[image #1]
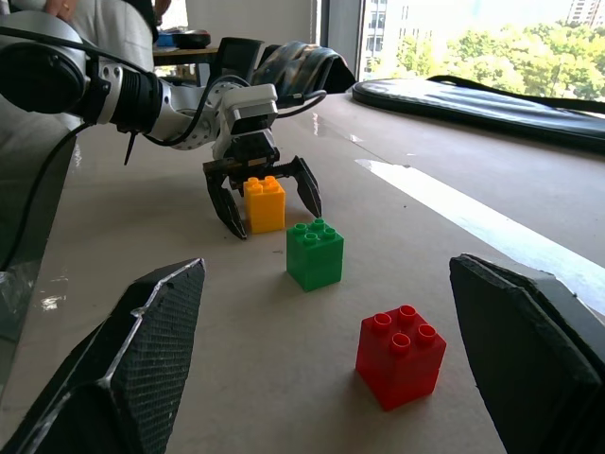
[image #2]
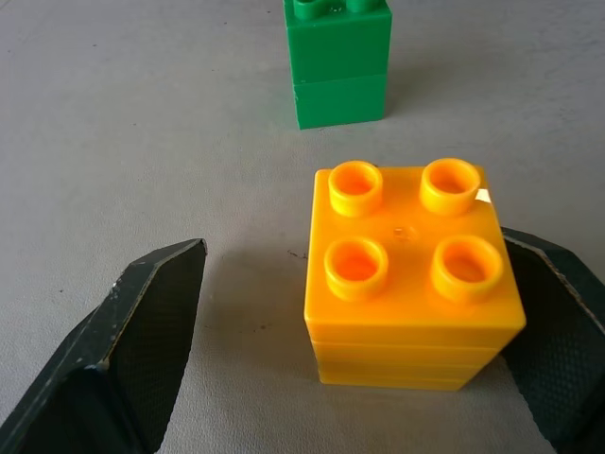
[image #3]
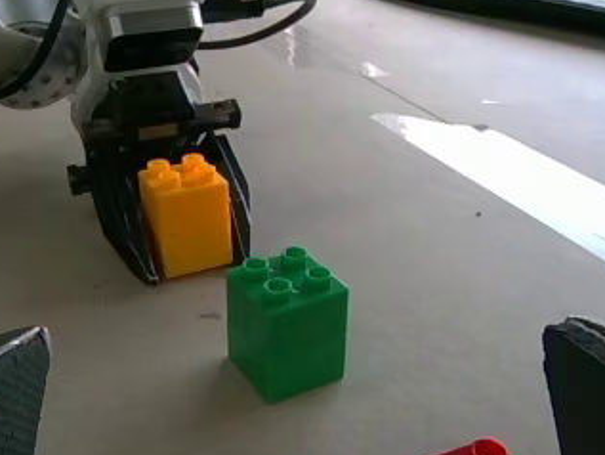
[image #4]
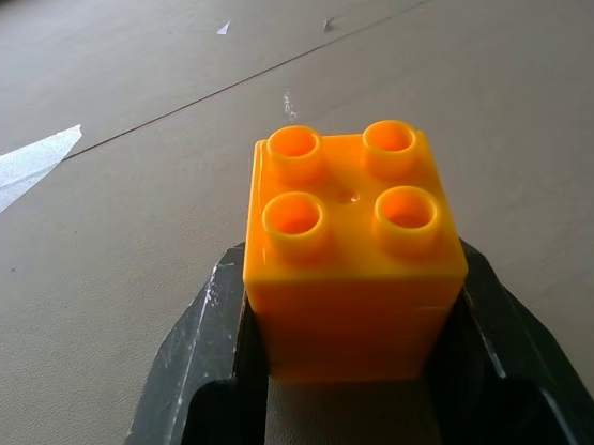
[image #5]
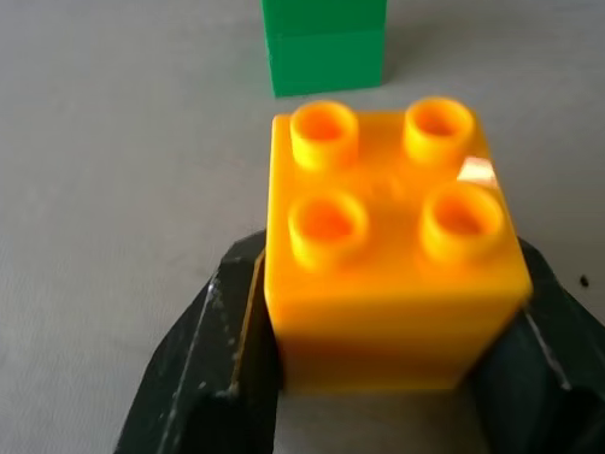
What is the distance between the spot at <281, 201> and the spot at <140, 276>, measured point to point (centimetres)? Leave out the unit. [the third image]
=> 9.7
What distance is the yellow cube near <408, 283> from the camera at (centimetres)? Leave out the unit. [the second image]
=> 6.4
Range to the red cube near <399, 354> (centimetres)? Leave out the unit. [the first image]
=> 17.8
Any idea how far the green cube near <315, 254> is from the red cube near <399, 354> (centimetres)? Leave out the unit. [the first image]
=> 10.2
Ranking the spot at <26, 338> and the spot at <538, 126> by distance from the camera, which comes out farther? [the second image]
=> spot at <538, 126>
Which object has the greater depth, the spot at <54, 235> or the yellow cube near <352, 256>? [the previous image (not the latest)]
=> spot at <54, 235>
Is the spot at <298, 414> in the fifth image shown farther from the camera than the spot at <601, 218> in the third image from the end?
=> no
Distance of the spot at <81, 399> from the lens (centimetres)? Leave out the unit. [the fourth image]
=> 9.3
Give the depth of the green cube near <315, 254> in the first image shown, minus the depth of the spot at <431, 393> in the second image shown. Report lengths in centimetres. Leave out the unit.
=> 18.1
